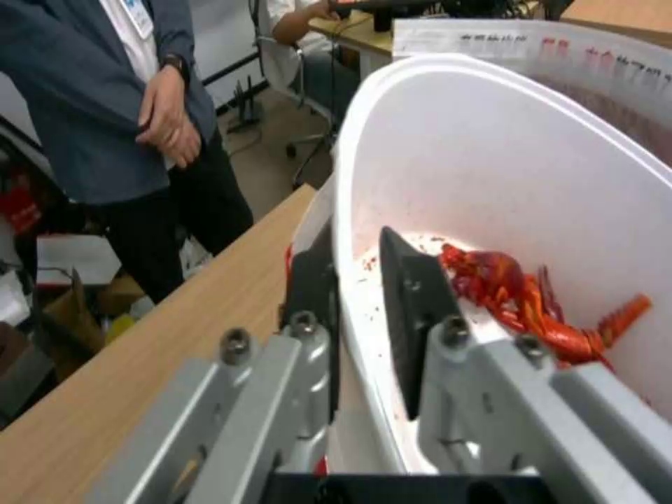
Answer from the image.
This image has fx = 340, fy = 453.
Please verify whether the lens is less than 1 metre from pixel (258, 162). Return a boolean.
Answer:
False
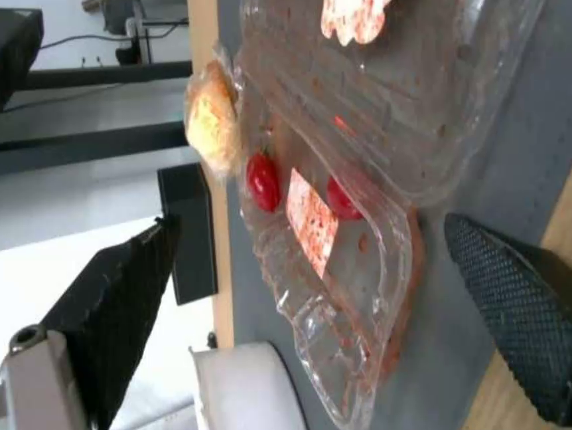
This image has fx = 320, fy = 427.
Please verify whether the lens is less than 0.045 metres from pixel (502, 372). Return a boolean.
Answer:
False
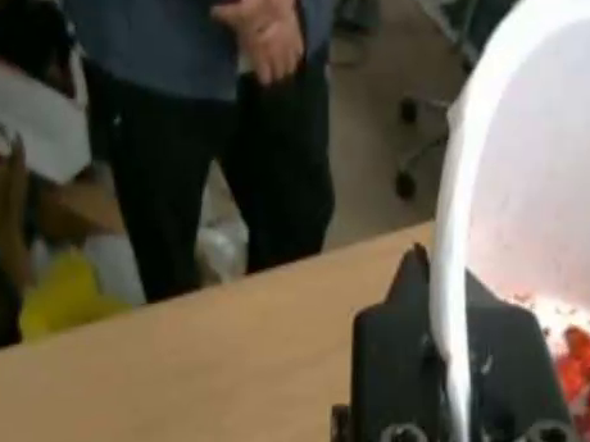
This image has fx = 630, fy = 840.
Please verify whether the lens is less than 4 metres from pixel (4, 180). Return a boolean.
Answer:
True
